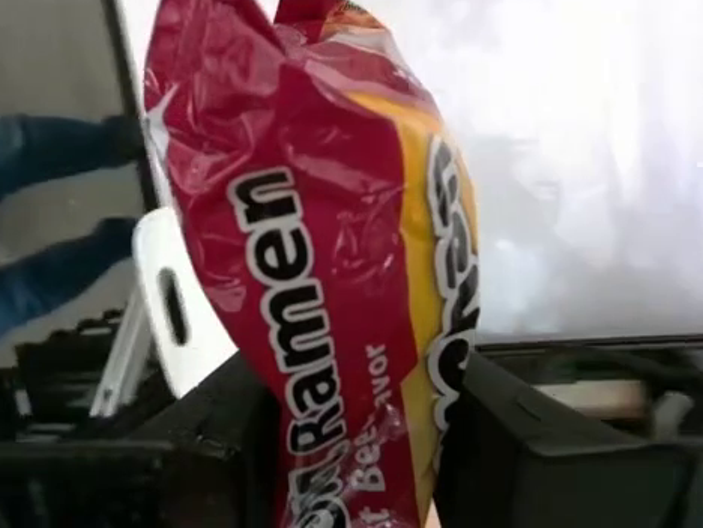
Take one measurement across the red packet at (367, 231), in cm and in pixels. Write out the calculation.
True size ≈ 4.2 cm
Edges: (204, 287), (473, 196)
Size in the image = √((473 - 204)² + (287 - 196)²) = 284 px
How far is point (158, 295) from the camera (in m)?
0.33
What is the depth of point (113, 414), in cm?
34.8
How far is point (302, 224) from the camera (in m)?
0.06
